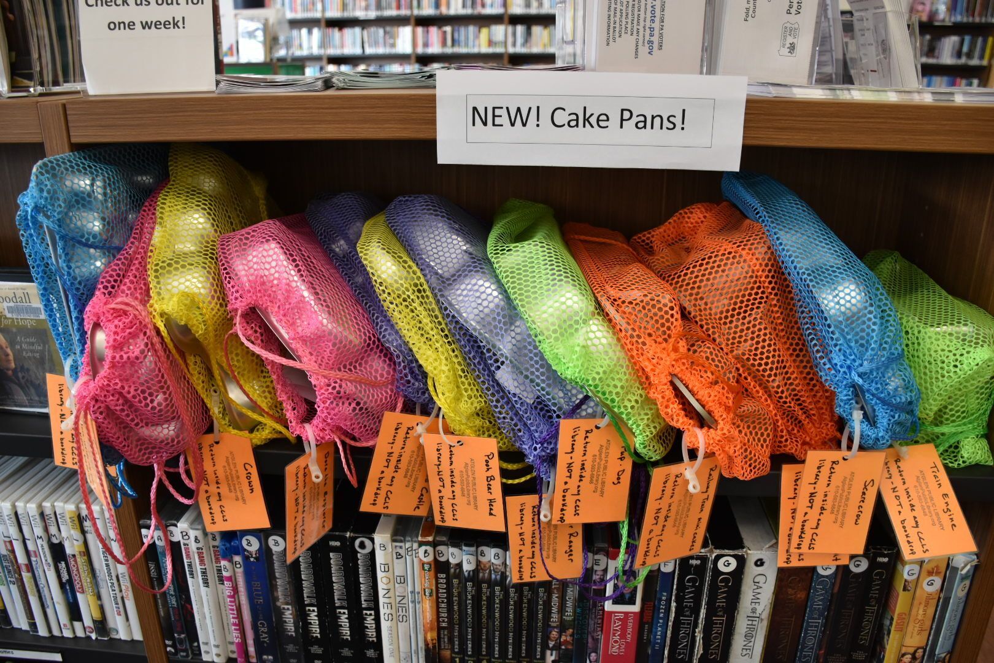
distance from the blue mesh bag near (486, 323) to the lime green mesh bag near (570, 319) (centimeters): 9
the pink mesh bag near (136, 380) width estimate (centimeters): 10
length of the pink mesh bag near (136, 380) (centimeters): 36
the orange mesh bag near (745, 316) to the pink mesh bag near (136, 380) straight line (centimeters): 58
